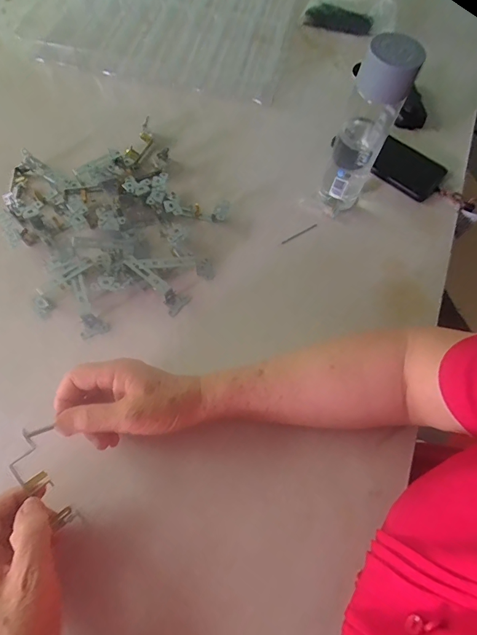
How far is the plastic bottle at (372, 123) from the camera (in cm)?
43.8
